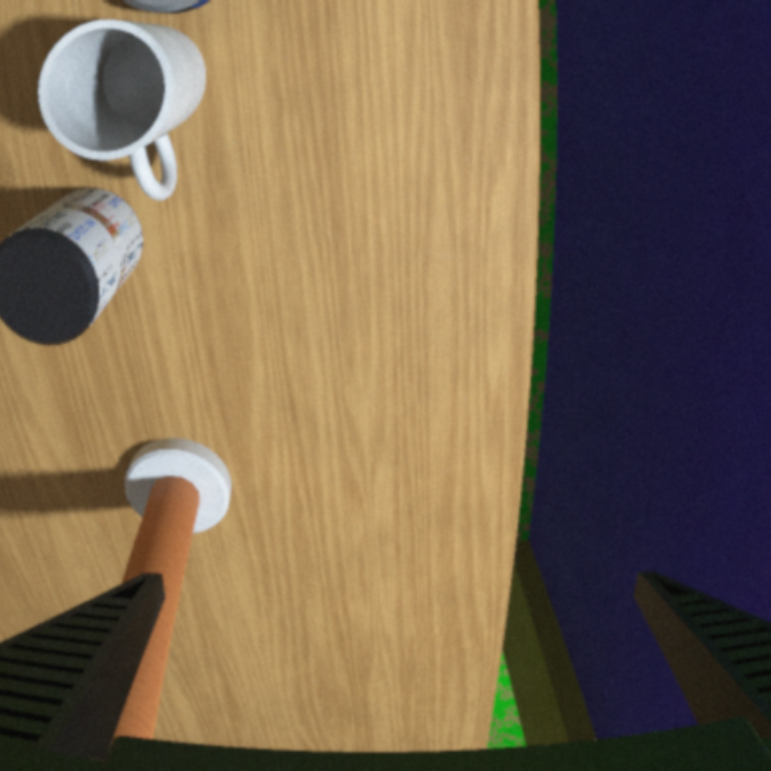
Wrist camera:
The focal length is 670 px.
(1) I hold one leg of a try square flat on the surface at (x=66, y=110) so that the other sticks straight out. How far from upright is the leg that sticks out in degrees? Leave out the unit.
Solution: 90
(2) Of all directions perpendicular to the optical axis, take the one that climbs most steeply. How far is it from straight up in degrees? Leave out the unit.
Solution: 61
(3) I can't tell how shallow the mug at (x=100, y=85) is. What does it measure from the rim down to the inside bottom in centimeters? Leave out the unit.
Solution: 10
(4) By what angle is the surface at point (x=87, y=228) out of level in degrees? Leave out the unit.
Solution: 90
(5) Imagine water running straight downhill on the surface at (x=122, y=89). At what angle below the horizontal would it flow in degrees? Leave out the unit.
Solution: 0
